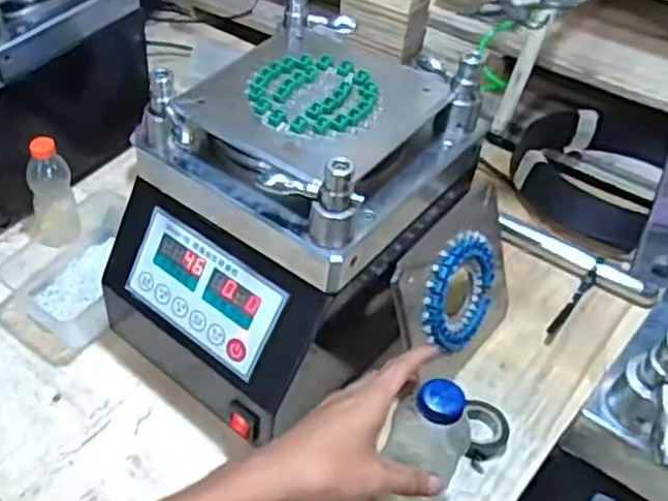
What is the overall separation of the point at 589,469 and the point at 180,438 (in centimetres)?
35.0

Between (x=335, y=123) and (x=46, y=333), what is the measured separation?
1.298 feet

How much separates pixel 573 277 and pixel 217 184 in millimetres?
459

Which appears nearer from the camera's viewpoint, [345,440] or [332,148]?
[345,440]

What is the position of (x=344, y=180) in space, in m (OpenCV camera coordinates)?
(0.003, -0.048, 0.497)

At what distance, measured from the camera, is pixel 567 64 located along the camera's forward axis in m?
1.009

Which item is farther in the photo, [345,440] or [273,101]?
[273,101]

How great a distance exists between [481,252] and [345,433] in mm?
295

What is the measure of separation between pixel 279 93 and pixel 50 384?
1.237ft

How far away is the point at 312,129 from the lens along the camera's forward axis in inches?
22.05

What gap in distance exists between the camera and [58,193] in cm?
77.8

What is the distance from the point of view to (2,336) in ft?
2.357

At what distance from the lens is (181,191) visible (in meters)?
0.594

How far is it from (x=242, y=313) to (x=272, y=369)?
52 millimetres

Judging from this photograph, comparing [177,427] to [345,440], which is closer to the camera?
[345,440]

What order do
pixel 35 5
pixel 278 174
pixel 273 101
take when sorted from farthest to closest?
pixel 35 5 > pixel 273 101 > pixel 278 174

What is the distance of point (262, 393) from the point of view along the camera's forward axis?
0.585m

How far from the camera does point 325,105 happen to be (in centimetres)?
57.9

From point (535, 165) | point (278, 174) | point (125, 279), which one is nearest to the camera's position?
point (278, 174)

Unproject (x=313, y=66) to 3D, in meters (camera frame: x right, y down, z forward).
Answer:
(-0.022, -0.156, 0.617)

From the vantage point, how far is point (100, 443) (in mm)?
649

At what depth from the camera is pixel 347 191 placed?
504mm

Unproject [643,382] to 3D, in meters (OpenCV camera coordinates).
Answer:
(0.162, 0.073, 0.434)
